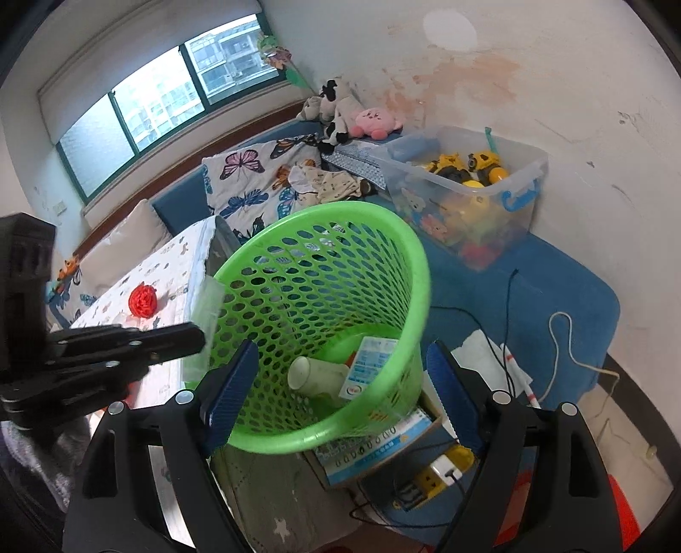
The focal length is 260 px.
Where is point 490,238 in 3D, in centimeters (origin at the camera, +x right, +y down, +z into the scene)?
(33.8, -8.2, 52.7)

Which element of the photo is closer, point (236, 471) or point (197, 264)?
point (236, 471)

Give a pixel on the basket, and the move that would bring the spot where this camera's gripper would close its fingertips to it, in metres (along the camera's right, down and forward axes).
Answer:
[324, 213], offset (-0.023, -0.109, 0.178)

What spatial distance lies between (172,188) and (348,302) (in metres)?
1.218

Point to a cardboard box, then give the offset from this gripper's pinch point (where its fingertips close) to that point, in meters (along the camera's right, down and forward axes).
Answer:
(383,447), offset (0.062, 0.230, 0.209)

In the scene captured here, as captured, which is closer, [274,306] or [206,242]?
[274,306]

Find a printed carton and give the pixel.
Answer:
(370, 366)

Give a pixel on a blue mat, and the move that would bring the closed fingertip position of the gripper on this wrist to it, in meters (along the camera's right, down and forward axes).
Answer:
(553, 298), offset (0.473, 0.017, 0.317)

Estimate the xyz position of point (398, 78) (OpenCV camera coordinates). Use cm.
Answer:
(21.1, -73.8, 77.2)

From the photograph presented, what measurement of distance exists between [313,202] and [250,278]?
0.742 meters

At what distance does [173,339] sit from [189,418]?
9.0 cm

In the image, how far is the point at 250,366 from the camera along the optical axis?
0.337 ft

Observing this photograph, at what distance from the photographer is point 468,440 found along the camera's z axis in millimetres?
67

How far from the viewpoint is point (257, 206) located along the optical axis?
1.093 meters

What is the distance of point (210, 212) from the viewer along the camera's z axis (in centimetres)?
118.2

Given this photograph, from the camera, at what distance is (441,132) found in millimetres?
755

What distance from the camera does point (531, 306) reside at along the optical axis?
1.517 feet

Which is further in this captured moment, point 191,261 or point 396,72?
point 396,72

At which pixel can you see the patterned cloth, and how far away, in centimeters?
(170, 264), 46.7 centimeters

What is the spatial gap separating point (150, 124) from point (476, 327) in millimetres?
2381

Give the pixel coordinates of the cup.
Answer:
(210, 306)

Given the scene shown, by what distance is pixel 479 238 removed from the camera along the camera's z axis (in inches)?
20.30

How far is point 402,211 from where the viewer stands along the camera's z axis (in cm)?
78.3
